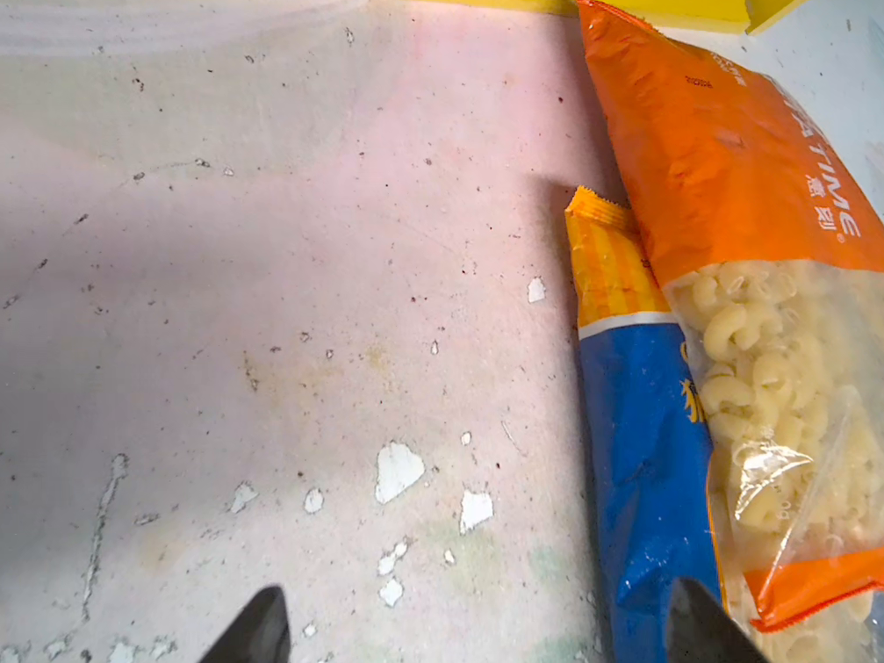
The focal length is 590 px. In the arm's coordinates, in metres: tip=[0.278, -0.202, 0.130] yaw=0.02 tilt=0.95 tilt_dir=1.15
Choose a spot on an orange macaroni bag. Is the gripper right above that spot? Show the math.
Orange macaroni bag: at (851, 474)
Going straight down, the gripper lands at: (276, 559)
Error right in the image ≈ 0.206 m
Error up in the image ≈ 0.024 m
Image right, in the arm's axes = (cos(yaw), sin(yaw)) = (cos(0.02), sin(0.02)) = (1.000, 0.020)
Image up, in the arm's axes = (-sin(yaw), cos(yaw)) = (-0.020, 1.000)
Move = error right × image right + error up × image up = 0.206 × (1.000, 0.020) + 0.024 × (-0.020, 1.000) = (0.206, 0.028) m
Target = tip + move = (0.278, -0.202) + (0.206, 0.028) = (0.484, -0.174) m
Distance to move = √(0.206² + 0.028²) = 0.208 m
Lined up (within 0.02 m)? 0.208 ≥ 0.02, so no
